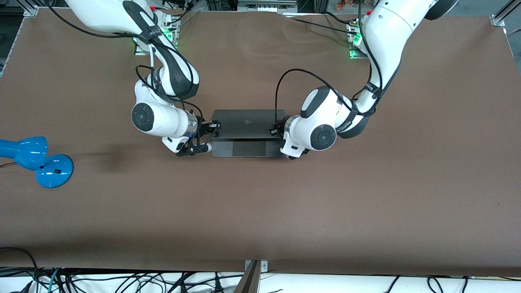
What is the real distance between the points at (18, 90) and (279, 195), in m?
1.247
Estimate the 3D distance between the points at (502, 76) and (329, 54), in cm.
79.5
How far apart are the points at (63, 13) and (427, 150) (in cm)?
182.7
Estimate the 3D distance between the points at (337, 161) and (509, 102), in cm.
83.2
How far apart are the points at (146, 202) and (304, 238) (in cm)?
61.9
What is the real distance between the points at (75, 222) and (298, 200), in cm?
85.2
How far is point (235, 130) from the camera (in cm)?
101.7
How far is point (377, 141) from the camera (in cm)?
111.3
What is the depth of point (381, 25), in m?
0.610
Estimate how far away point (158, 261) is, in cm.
96.5
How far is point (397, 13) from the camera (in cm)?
59.3
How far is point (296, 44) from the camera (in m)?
1.246
